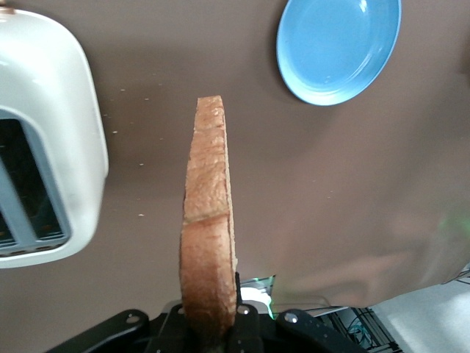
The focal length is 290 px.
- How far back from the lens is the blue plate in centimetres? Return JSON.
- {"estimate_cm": 43.5}
